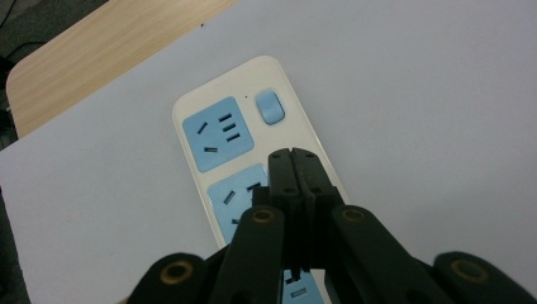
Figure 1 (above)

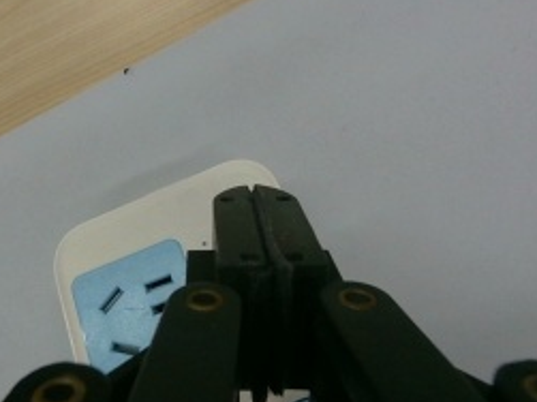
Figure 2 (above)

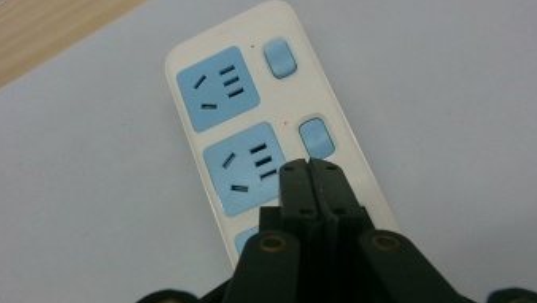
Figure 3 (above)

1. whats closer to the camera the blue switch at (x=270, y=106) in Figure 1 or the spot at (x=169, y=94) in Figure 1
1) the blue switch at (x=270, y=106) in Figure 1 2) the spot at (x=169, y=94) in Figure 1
1) the blue switch at (x=270, y=106) in Figure 1
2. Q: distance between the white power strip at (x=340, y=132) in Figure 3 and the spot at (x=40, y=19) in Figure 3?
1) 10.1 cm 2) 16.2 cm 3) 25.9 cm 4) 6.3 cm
3) 25.9 cm
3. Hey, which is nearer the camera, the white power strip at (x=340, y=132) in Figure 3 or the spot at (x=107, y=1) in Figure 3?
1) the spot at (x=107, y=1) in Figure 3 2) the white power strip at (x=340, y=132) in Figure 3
2) the white power strip at (x=340, y=132) in Figure 3
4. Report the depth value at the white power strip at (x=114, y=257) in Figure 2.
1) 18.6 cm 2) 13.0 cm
2) 13.0 cm
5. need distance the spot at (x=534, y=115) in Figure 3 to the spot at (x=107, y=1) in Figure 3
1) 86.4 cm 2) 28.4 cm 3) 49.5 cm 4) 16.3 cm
2) 28.4 cm
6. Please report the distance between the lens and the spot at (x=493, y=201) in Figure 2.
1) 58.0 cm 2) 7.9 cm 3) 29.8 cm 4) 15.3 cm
4) 15.3 cm
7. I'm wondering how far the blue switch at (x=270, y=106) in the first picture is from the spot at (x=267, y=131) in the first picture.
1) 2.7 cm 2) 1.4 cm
2) 1.4 cm
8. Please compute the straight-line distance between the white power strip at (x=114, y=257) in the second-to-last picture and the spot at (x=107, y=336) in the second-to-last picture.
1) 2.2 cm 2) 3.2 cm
1) 2.2 cm
